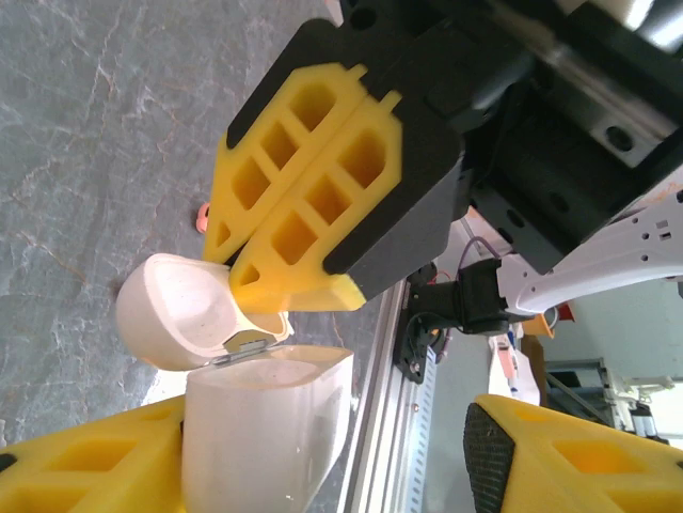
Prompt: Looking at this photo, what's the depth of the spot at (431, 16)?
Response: Looks like 0.089 m.

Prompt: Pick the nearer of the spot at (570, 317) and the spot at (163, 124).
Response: The spot at (163, 124) is closest.

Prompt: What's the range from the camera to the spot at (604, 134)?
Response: About 0.084 m.

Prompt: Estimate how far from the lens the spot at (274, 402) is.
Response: Depth: 0.064 m.

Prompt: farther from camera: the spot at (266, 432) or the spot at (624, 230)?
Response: Farther: the spot at (624, 230)

